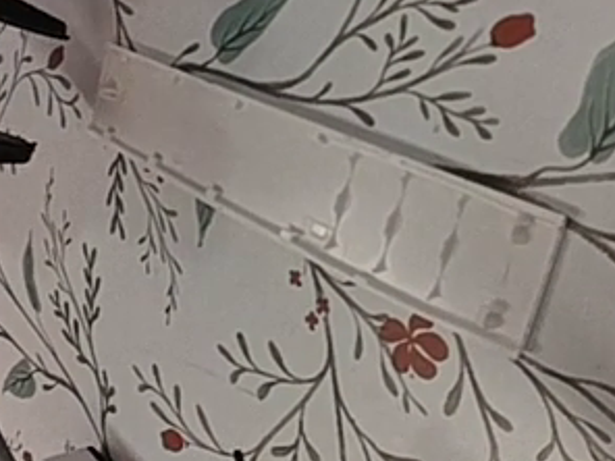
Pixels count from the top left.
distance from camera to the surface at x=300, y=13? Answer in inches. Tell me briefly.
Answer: From the lens, the surface at x=300, y=13 is about 6.3 in away.
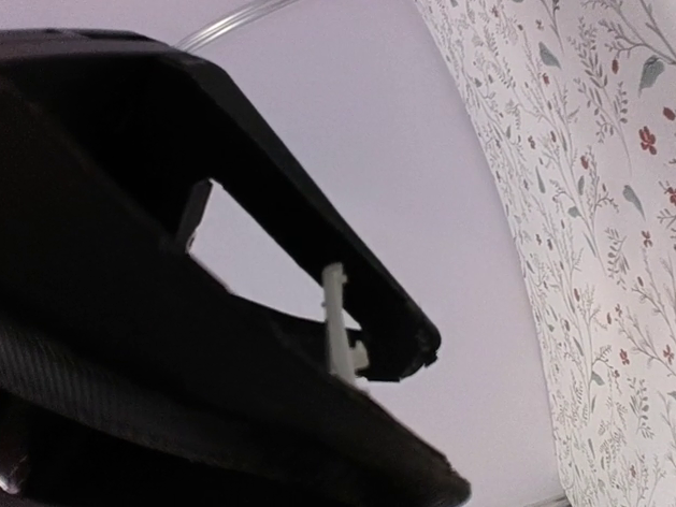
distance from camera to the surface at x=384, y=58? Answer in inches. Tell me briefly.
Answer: From the lens, the surface at x=384, y=58 is about 24.6 in away.
